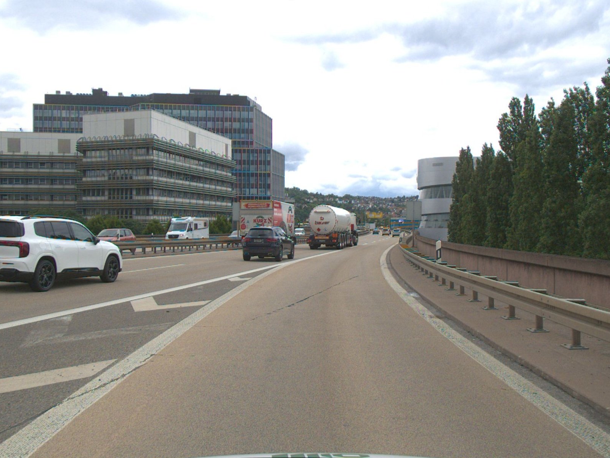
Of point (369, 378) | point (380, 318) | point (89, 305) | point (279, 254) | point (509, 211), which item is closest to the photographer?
point (369, 378)

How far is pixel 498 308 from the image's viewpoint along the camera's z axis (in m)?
12.1

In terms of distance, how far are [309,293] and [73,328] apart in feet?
23.5

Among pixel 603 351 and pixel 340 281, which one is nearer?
pixel 603 351

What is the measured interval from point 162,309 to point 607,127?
34.2 metres

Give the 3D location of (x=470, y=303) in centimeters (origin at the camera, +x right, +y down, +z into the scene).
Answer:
(346, 148, 1297)

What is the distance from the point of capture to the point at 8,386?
5.89 metres

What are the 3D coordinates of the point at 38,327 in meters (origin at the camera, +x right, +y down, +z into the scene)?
(-4.07, 1.42, 9.29)

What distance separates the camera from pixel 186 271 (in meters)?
21.9

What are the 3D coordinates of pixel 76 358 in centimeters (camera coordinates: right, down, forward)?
(-270, 146, 721)

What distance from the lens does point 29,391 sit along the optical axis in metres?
5.73

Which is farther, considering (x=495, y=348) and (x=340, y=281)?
(x=340, y=281)

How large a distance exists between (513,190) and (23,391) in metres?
74.4

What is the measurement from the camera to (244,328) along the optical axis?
985 centimetres

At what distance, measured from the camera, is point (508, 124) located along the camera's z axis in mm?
76398

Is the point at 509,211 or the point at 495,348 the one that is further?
the point at 509,211

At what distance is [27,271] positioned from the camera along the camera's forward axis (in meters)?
13.4

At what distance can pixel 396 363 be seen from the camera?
7.46 metres

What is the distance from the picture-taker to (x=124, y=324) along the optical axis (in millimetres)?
9716

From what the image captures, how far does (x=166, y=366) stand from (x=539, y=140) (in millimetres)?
54316

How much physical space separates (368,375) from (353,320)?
13.6 feet

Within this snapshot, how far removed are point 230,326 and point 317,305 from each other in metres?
3.34

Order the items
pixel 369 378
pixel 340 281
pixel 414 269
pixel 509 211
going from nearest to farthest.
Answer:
pixel 369 378
pixel 340 281
pixel 414 269
pixel 509 211
